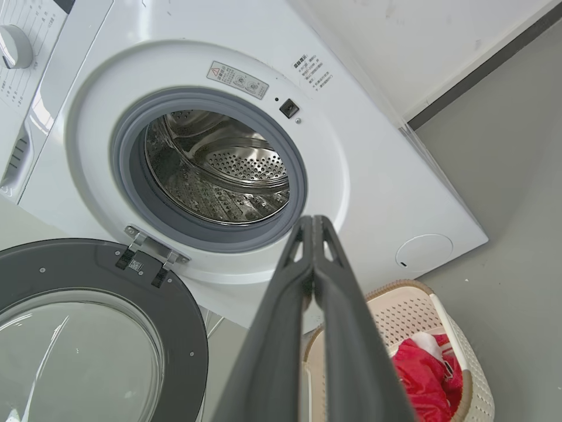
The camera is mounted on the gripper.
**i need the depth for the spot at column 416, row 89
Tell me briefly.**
Estimated at 0.899 m.

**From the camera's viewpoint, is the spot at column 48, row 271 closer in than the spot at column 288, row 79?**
no

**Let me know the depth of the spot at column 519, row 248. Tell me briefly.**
Maybe 0.505 m.

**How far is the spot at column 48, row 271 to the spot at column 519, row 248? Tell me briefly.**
roughly 0.839 m

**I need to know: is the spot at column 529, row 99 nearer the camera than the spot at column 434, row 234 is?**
no

